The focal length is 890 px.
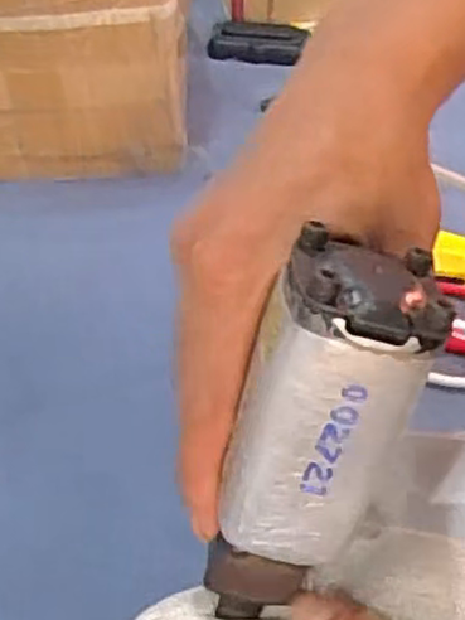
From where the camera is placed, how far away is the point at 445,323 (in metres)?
0.226

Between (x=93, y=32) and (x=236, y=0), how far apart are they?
1.119ft

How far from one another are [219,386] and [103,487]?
34.2cm

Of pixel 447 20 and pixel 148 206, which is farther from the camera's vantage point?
pixel 148 206

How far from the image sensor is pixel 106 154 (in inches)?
30.86

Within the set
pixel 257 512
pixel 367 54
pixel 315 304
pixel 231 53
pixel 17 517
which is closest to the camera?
pixel 315 304

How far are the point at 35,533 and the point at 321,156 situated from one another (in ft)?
1.221

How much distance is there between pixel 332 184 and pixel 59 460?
1.250ft

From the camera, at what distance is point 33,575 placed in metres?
0.538

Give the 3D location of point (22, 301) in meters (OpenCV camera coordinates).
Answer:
(-0.164, -0.006, 0.699)

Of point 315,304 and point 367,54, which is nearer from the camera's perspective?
point 315,304

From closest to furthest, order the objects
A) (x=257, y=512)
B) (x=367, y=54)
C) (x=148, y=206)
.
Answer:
(x=257, y=512)
(x=367, y=54)
(x=148, y=206)

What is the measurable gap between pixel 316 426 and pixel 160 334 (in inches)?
17.31

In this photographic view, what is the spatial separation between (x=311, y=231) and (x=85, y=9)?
50.0cm

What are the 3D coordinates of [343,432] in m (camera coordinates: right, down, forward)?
(0.030, 0.033, 0.239)

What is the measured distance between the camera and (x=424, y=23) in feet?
0.901

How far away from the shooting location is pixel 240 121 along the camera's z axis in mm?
885

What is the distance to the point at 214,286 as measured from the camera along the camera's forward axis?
26.6cm

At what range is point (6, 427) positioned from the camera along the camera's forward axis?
0.605m

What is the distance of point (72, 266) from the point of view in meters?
0.727

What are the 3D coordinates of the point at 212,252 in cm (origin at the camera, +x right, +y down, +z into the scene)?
(-0.6, -1.7, 26.8)

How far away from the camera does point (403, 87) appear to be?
272mm
